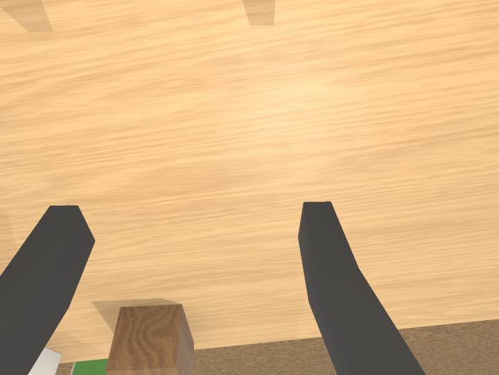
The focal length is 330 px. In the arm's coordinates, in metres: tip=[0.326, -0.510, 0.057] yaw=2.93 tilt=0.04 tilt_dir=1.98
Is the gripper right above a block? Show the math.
Block: pixel (151, 342)
Spot straight below the gripper: (204, 106)
Gap right in the image ≈ -0.052 m
Gap up in the image ≈ -0.171 m
Image right, in the arm's axes = (cos(yaw), sin(yaw)) = (cos(2.93), sin(2.93)) = (-0.978, 0.210)
Image up, in the arm's axes = (-sin(yaw), cos(yaw)) = (-0.210, -0.978)
Move = gap right × image right + gap up × image up = -0.052 × (-0.978, 0.210) + (-0.171) × (-0.210, -0.978) = (0.087, 0.156) m
New position = tip + move = (0.326, -0.510) + (0.087, 0.156) = (0.413, -0.354) m
Distance to move = √(0.087² + 0.156²) = 0.179 m
Lined up (within 0.02 m)? 0.179 ≥ 0.02, so no
